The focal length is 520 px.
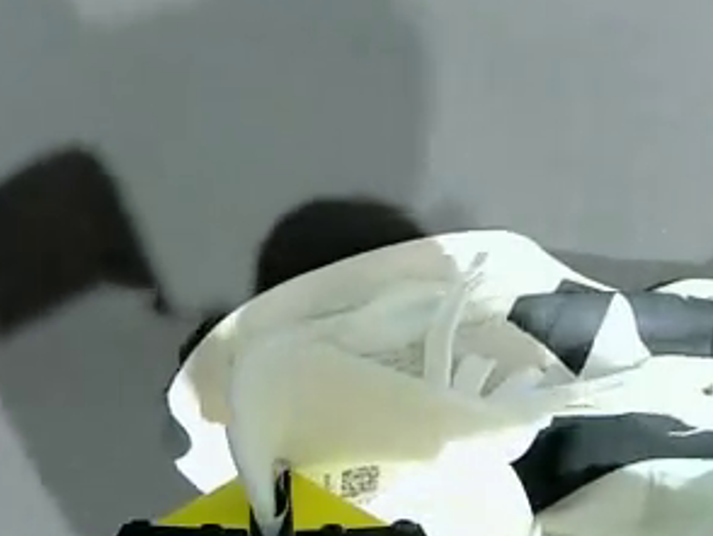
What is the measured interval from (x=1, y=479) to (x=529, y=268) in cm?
26.9

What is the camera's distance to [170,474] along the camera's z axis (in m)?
0.202

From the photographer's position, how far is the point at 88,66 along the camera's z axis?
189 millimetres

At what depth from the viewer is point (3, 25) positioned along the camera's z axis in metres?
0.184

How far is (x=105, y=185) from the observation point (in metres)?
0.193

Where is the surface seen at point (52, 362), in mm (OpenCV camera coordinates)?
(-134, 42, 197)

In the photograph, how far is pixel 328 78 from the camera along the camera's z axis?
19.4 cm

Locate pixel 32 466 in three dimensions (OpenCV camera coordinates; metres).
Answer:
(-0.155, 0.096, 0.199)

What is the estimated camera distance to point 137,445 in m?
0.201

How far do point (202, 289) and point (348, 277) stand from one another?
5.9 cm

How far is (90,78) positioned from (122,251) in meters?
0.078

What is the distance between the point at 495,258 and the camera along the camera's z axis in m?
0.193

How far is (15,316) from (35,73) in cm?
11.2

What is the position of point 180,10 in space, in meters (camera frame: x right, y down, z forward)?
(-0.071, -0.110, 0.189)

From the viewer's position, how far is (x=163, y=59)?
0.625ft

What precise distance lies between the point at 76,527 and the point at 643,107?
1.100 ft

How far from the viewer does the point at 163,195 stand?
0.195 meters

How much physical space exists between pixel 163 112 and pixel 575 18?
7.25 inches
